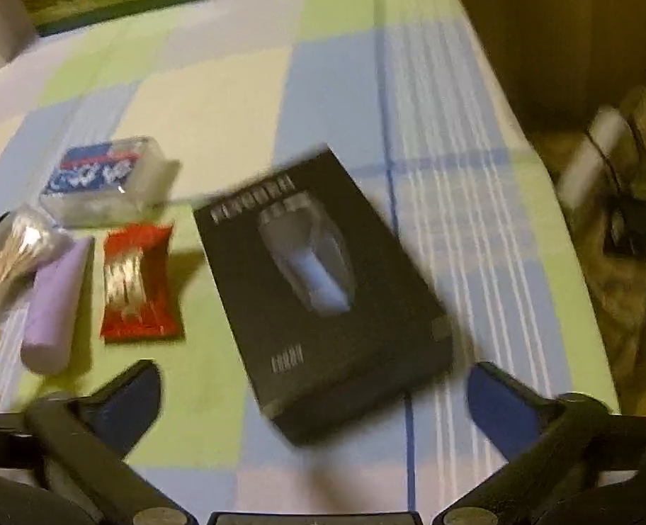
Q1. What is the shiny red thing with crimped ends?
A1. It looks like a small snack or candy in a red wrapper.

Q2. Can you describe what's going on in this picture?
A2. A gripper with two dark fingers is poised above a table where several small items are laid out. A dark package with a picture of a device on it sits in the middle, and to its left are a red wrapped item, a light purple cylinder, a clear plastic container and a partly visible clear bag. Everything looks slightly blurred.

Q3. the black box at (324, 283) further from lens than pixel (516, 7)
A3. No

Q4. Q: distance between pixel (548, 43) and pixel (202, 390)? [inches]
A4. 28.3 in

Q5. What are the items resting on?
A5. They are resting on a table covered with a checked cloth in blue, green and pale colours.

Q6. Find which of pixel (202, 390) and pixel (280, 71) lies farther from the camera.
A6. Pixel (280, 71)

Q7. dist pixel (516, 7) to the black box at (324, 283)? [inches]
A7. 25.2 in

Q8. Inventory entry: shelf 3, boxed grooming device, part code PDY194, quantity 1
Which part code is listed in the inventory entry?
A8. PDY194

